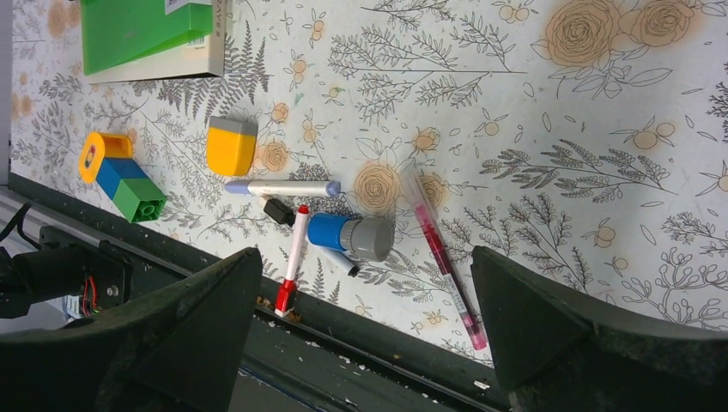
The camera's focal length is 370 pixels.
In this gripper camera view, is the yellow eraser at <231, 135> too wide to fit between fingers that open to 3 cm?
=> yes
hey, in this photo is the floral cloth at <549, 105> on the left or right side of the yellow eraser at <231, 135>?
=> right
